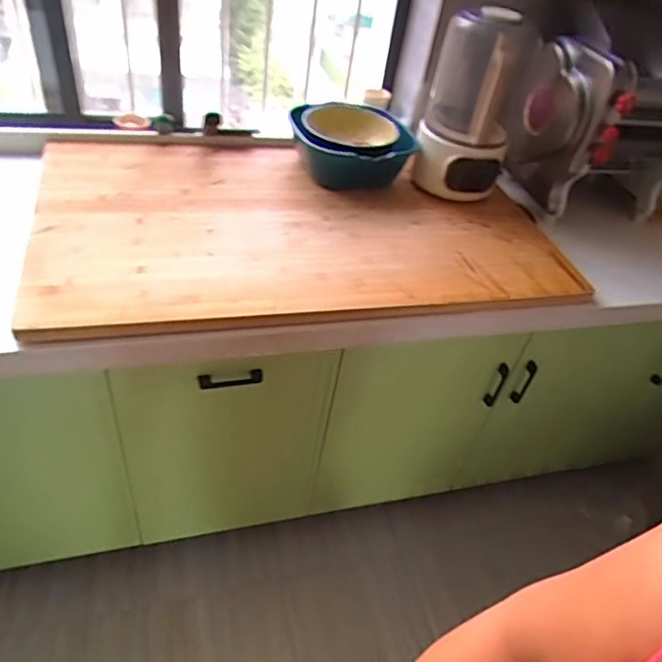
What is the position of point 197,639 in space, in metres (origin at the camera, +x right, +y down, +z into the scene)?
(-0.297, 0.688, 1.226)

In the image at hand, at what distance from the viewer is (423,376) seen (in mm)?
1083

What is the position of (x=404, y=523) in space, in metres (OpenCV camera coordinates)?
(0.193, 0.507, 1.442)

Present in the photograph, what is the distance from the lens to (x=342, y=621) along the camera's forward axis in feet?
4.318

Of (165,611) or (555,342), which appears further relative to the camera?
(165,611)

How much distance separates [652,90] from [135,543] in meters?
1.424

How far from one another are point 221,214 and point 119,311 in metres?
0.308

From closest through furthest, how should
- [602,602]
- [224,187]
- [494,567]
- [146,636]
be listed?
[602,602] → [224,187] → [146,636] → [494,567]

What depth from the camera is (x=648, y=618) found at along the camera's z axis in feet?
0.780

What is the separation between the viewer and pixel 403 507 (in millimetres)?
1457

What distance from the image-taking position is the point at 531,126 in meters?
1.160

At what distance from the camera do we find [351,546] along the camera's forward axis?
1410mm

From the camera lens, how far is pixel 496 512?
1494 millimetres

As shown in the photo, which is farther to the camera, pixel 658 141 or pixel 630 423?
pixel 630 423

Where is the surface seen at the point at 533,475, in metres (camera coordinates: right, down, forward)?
(0.572, 0.408, 1.550)

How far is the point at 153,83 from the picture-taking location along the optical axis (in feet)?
4.418

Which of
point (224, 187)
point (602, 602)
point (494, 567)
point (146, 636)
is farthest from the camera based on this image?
point (494, 567)

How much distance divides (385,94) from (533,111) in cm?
39.8

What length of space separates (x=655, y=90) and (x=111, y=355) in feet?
3.565

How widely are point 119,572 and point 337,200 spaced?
3.242ft

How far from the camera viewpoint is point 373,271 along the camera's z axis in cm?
95.5

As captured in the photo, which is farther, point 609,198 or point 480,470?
point 480,470

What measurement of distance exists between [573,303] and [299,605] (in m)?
0.933
